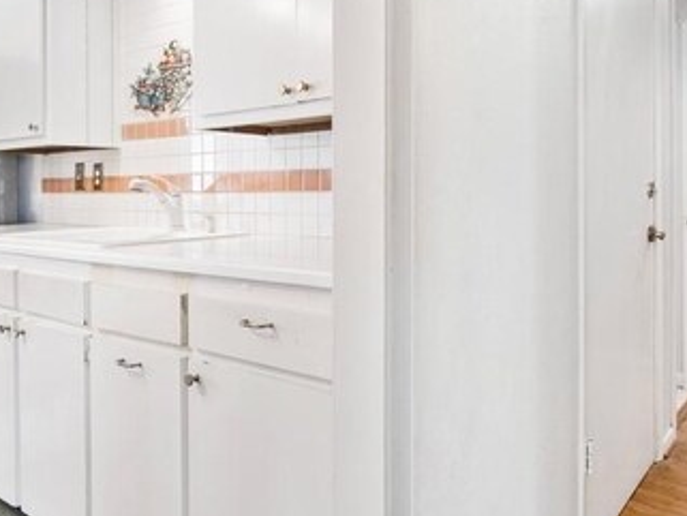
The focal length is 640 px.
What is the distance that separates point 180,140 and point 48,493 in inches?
52.8

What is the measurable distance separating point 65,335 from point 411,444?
4.15ft

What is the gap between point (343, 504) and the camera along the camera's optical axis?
1163mm

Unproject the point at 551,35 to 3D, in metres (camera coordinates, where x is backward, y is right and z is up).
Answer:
(-1.50, 0.52, 0.56)

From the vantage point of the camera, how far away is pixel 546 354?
1.57 metres

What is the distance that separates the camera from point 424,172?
44.0 inches

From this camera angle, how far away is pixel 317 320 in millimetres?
1297

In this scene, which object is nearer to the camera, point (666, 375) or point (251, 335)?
point (251, 335)

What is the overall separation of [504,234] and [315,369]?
0.48 m

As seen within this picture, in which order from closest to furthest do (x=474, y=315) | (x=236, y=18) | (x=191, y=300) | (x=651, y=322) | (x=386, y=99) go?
(x=386, y=99)
(x=474, y=315)
(x=191, y=300)
(x=236, y=18)
(x=651, y=322)

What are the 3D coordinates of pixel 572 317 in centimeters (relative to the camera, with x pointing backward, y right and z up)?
(-169, 62, -16)

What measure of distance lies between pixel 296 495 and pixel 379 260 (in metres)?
0.59

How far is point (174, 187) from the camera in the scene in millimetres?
2713

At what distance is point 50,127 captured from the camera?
2893 mm

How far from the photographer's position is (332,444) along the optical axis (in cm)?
126

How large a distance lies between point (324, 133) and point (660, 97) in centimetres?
131

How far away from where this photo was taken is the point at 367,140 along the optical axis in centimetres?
106

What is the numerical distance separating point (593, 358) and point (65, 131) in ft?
7.83

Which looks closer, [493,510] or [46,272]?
[493,510]

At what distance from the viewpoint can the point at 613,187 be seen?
191 cm

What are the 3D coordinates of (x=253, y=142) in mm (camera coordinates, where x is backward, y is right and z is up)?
(-2403, -327, 439)

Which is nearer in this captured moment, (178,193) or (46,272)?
(46,272)

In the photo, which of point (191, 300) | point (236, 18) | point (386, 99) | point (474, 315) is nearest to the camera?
point (386, 99)
